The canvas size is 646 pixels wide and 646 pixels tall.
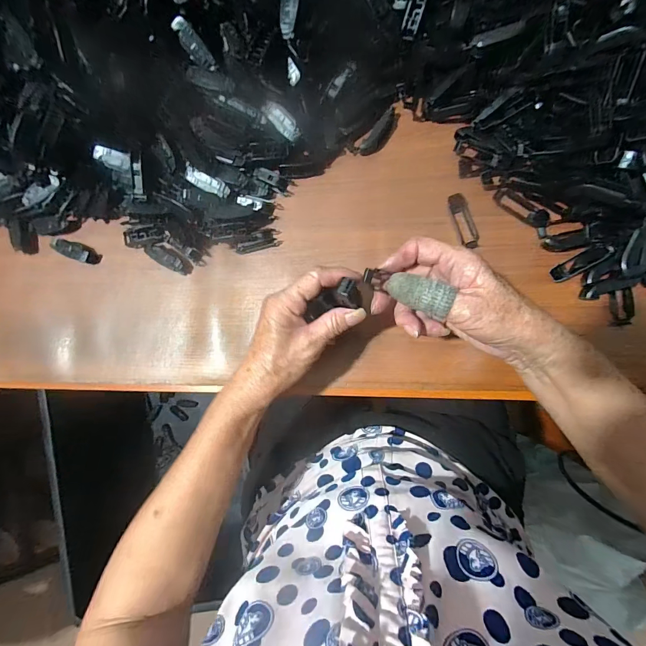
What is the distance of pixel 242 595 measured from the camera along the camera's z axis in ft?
0.882

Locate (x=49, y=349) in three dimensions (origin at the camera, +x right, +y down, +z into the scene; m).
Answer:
(-0.327, 0.032, 0.414)

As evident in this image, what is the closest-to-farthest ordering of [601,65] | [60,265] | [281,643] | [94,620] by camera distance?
1. [281,643]
2. [94,620]
3. [601,65]
4. [60,265]

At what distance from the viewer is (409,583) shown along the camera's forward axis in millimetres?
229

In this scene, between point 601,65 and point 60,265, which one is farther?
point 60,265

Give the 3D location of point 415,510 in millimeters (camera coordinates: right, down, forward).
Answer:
(83, 168, 310)

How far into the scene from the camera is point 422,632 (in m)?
0.193

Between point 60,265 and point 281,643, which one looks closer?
point 281,643

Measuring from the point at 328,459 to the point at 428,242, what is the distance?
28.9 centimetres

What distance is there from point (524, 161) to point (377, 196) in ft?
0.482

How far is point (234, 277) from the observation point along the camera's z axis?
0.389m

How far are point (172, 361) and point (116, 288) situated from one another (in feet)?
0.377

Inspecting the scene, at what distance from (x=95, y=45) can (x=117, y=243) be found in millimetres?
189

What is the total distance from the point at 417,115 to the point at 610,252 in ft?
0.786

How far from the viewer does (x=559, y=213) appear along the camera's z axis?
1.140 ft

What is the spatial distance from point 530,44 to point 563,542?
79.4 centimetres

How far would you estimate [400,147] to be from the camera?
1.249 feet

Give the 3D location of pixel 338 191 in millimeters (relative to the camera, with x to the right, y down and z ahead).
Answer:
(18, -149, 392)

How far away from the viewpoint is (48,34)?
307mm

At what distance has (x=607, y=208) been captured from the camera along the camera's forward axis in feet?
1.067

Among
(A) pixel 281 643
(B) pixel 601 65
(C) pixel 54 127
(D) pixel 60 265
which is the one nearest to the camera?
(A) pixel 281 643

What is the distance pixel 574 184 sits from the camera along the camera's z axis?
1.090 ft

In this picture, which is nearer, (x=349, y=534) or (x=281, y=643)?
(x=281, y=643)
